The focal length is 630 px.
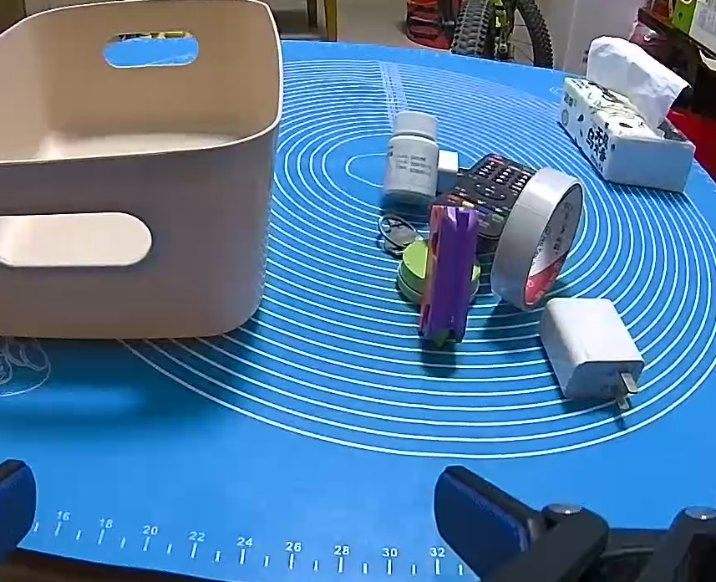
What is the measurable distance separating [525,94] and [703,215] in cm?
25.0

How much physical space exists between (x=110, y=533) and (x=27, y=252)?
210 millimetres

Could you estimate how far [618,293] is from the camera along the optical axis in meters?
0.385

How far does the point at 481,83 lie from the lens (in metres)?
0.665

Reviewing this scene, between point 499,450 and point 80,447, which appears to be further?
point 499,450

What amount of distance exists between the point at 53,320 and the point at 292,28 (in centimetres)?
219.9

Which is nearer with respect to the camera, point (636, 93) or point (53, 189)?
point (53, 189)

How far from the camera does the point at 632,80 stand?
0.502 meters

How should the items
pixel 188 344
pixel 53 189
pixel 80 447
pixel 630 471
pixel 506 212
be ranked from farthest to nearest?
pixel 506 212 > pixel 188 344 > pixel 630 471 > pixel 80 447 > pixel 53 189

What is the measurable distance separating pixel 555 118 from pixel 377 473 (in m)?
0.475

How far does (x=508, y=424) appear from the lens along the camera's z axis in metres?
0.290

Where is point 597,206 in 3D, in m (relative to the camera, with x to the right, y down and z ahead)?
(0.194, -0.068, 0.471)

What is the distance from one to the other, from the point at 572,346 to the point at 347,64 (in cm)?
47.6

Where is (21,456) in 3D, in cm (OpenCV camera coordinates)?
(-14.7, 7.3, 24.0)

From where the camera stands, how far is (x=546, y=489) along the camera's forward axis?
26.2 centimetres

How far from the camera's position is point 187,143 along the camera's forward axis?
0.470 m

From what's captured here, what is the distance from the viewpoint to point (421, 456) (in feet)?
0.884

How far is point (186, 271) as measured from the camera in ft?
0.886

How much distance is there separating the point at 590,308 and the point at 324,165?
9.28 inches

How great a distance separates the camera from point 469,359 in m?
0.322

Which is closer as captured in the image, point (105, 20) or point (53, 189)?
point (53, 189)

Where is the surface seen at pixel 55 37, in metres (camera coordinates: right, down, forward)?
(-0.230, -0.206, 0.421)

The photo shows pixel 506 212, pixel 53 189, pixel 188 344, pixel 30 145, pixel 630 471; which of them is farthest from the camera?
pixel 30 145
